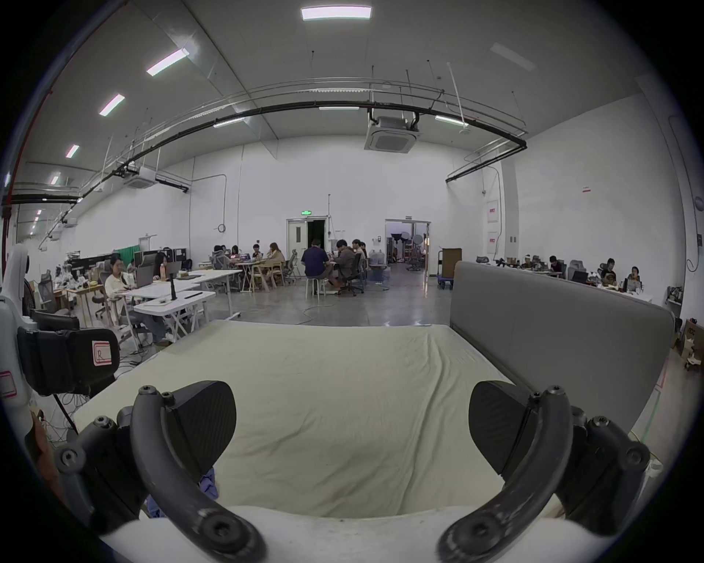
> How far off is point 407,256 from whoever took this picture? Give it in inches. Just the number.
306.0
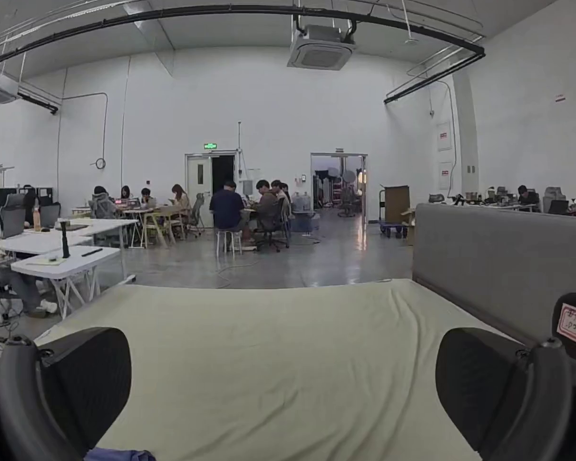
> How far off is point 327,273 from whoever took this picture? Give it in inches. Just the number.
140.9
